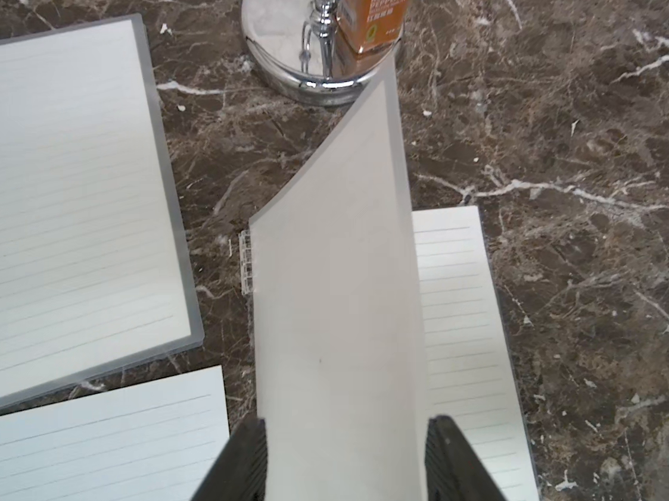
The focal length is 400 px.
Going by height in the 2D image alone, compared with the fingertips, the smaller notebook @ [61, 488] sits lower.
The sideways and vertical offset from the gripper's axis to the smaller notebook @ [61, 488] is 17.2 centimetres left and 16.1 centimetres down.
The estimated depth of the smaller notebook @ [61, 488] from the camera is 24.2 centimetres.
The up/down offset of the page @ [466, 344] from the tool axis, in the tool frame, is 12.3 centimetres down.
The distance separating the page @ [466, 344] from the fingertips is 21.9 centimetres.
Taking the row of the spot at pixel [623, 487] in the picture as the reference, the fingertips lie above it.
